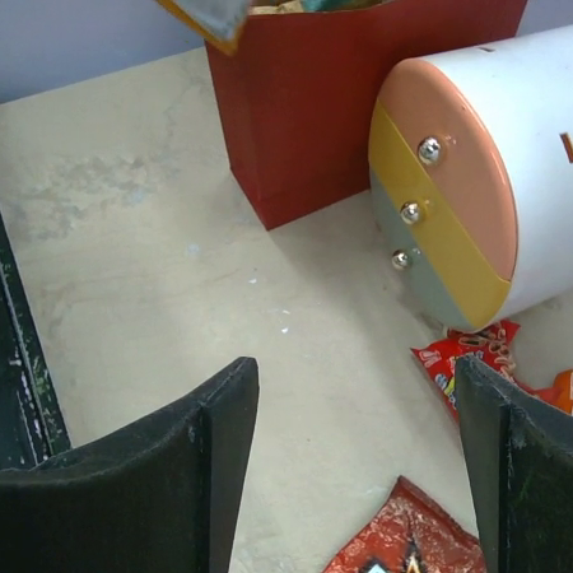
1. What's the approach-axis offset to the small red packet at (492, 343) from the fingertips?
198 mm from the fingertips.
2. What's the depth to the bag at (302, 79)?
About 418 mm from the camera.
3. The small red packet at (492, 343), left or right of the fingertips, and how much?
Estimate: 129 mm to the right.
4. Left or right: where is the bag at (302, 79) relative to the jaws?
Left for the bag at (302, 79).
